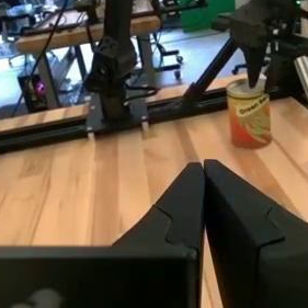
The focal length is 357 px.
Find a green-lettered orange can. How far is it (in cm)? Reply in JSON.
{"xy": [250, 120], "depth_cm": 55.5}
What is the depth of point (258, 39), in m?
0.484
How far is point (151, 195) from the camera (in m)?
0.507
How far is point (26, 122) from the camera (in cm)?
79.7
